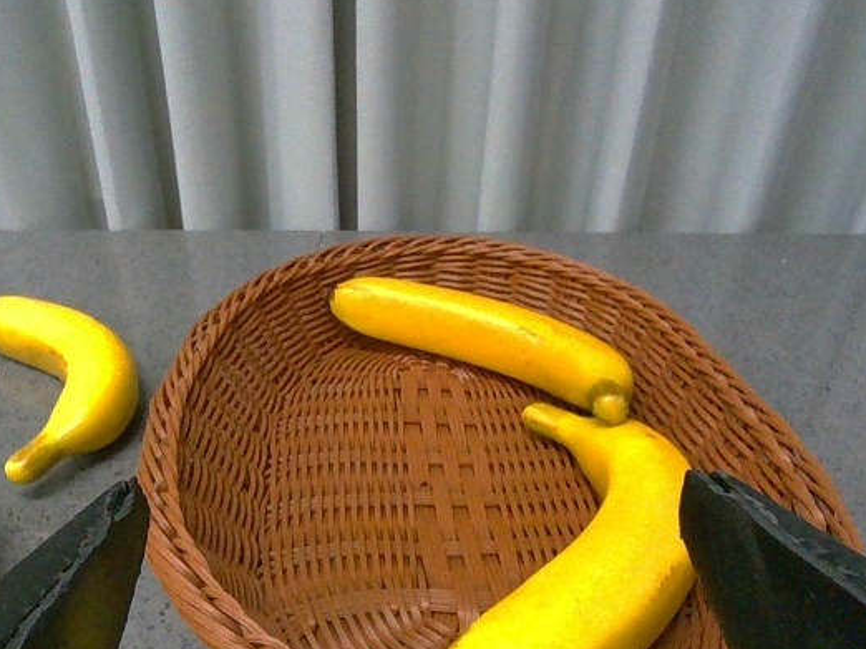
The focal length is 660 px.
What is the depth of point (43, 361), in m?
0.404
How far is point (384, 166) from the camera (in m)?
0.624
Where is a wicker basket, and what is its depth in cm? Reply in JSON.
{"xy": [352, 492], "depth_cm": 31.1}
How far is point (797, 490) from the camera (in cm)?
23.6
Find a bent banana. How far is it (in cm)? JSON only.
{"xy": [481, 331], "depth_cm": 37.5}
